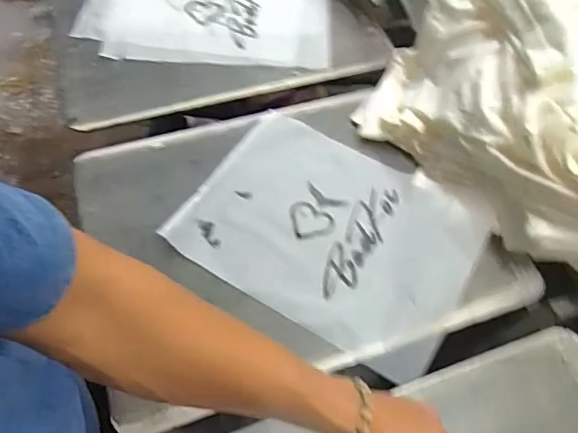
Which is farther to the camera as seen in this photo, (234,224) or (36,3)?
(36,3)

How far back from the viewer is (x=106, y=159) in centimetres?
73.1

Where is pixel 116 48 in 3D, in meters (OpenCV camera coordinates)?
(-0.291, -0.284, 0.871)

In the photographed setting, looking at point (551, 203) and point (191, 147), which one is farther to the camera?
point (191, 147)

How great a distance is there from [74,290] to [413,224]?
457 millimetres

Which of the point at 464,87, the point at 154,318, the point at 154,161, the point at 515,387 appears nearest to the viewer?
the point at 154,318

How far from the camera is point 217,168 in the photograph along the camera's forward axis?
2.399 feet

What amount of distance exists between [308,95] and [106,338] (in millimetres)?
563

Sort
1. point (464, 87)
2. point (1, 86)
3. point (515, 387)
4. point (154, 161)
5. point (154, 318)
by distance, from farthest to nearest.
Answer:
point (1, 86) → point (154, 161) → point (464, 87) → point (515, 387) → point (154, 318)

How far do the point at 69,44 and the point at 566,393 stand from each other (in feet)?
2.92

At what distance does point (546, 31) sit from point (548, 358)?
0.38 m

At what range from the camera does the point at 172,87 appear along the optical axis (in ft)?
2.73

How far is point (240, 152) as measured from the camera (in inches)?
29.54

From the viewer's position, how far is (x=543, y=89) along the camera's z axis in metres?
0.58

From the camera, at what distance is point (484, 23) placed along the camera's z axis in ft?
2.16

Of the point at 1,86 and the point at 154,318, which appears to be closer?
the point at 154,318

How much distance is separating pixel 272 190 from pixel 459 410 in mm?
371

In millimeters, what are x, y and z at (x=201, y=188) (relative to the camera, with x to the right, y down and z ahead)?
(-122, -39, 712)

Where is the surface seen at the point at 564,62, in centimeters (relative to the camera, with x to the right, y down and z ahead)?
(31.3, -17.5, 56.1)

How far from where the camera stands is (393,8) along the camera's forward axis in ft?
3.01

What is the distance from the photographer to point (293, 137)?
770mm

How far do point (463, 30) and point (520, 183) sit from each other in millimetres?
230

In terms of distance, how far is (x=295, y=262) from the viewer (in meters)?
0.67
